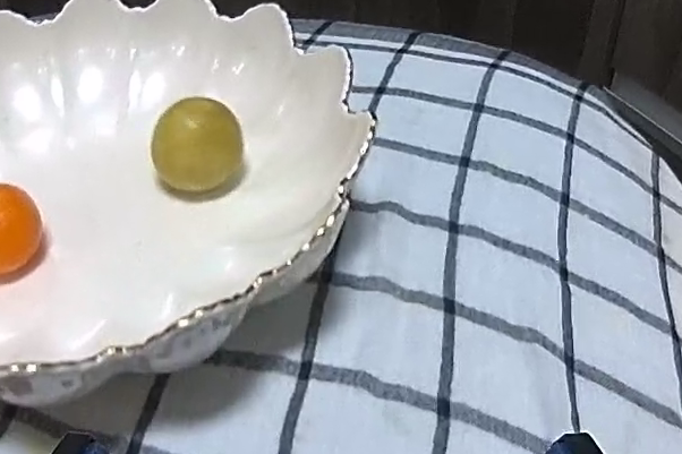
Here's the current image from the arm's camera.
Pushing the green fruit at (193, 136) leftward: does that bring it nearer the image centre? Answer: no
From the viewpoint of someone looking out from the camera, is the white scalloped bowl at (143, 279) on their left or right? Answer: left
